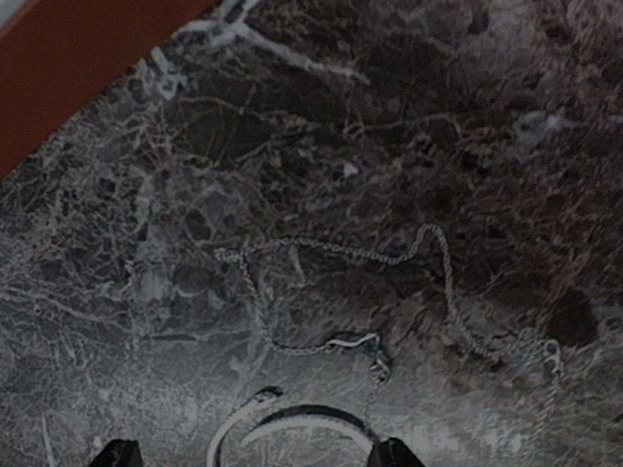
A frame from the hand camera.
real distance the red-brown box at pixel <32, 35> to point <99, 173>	6.3 centimetres
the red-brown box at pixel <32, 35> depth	11.3 centimetres
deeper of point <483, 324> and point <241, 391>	Point <241, 391>
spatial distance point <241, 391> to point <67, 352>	7.6 centimetres
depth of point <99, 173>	16.7 centimetres
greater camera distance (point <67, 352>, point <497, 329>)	Point <67, 352>
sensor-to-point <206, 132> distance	15.5 centimetres
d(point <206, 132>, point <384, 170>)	5.8 centimetres
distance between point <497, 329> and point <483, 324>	0.5 centimetres
